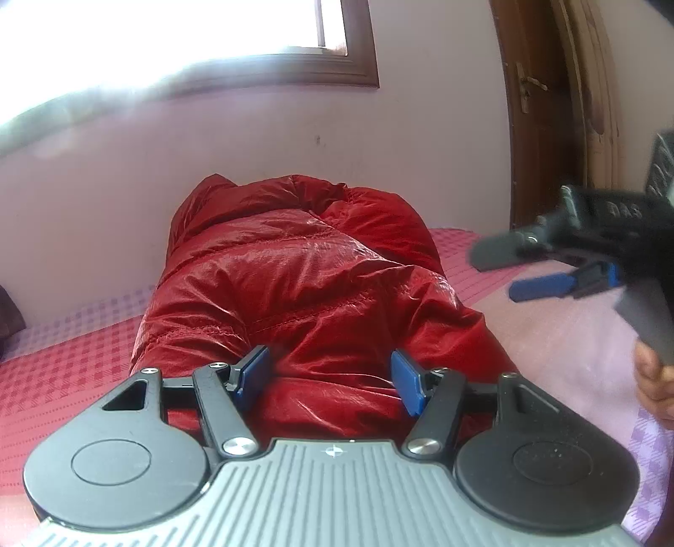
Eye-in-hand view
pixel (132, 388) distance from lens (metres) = 0.081
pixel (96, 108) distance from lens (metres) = 0.304
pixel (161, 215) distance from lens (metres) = 0.401
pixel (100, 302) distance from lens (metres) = 0.395
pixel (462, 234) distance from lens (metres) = 0.619
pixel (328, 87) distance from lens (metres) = 0.459
